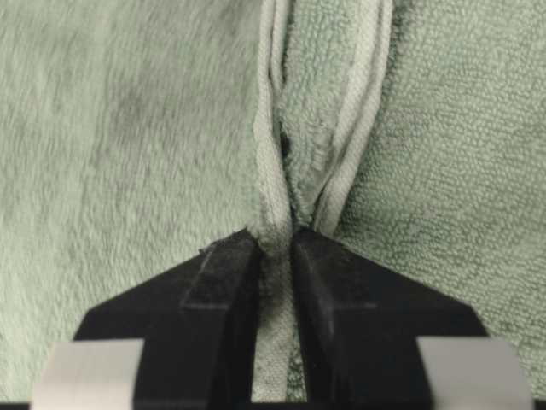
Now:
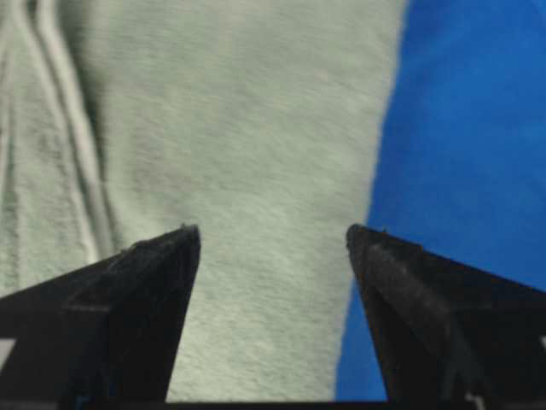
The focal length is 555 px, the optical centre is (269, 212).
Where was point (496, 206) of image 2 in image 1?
out of view
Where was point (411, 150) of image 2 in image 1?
out of view
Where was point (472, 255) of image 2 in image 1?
out of view
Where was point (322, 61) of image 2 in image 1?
out of view
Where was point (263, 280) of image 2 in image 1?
out of view
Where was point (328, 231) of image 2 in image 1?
out of view
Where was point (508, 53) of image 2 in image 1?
out of view
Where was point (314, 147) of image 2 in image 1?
out of view
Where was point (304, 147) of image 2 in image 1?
out of view
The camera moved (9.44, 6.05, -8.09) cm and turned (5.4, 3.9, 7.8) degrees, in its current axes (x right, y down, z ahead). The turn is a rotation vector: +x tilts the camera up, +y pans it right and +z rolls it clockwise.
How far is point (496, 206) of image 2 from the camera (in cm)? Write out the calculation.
In image 1: out of view, so can't triangulate
Estimated depth ≈ 30.7 cm
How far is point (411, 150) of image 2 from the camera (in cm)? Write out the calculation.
In image 1: out of view, so can't triangulate
Estimated depth ≈ 30.3 cm
